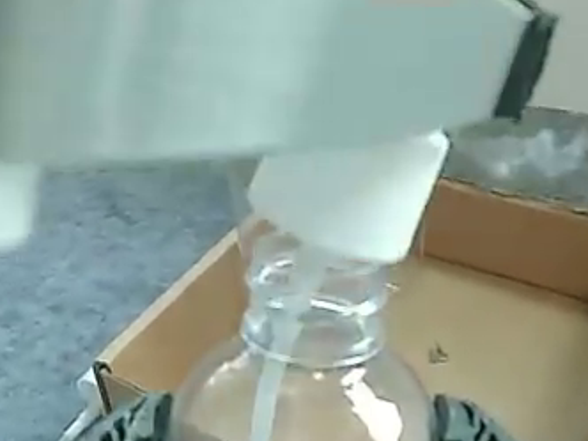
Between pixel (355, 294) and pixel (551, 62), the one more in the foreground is pixel (355, 294).
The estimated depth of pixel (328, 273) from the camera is 10.3 cm.
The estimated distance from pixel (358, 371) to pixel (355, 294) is 1.2 cm.
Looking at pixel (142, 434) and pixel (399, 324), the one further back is pixel (399, 324).
